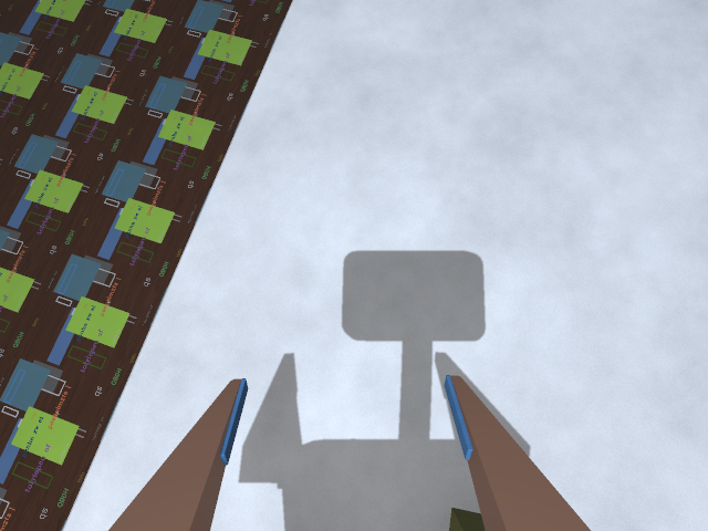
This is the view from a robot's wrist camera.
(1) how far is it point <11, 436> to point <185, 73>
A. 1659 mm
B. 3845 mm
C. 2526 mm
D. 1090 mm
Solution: D
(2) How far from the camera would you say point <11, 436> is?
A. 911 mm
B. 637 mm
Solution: A
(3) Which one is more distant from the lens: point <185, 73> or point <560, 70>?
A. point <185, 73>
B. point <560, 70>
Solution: A
